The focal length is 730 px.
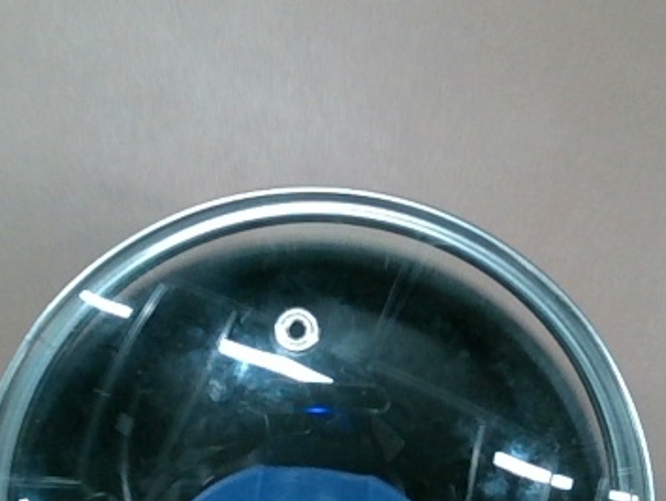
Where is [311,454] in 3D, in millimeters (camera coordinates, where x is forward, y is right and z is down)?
(169, -5, 48)

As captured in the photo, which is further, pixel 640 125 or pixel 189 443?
pixel 640 125

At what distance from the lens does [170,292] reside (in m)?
0.178

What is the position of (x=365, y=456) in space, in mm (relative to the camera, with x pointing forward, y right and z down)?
(171, 8, 49)

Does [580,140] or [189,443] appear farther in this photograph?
[580,140]

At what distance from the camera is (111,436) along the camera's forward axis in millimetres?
176

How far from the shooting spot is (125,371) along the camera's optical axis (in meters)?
0.177

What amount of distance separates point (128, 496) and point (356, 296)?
7.4 cm

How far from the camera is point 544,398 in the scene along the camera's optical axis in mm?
177

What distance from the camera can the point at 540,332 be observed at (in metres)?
0.178

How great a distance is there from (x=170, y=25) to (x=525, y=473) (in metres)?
0.204

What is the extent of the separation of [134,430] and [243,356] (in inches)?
1.28

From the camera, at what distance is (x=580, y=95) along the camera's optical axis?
0.281 metres

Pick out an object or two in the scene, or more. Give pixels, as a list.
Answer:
- glass lid (309, 332)

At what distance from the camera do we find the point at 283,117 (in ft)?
0.918

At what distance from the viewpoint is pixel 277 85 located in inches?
11.01

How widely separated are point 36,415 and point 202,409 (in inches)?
1.60
